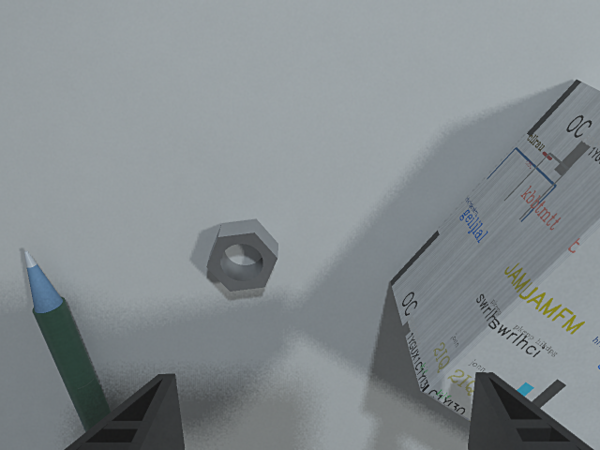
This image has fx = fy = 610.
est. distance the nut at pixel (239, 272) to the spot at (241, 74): 5.1 centimeters
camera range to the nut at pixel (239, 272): 16.3 centimeters
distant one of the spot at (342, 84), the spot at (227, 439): the spot at (227, 439)
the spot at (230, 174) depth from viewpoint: 15.5 centimeters
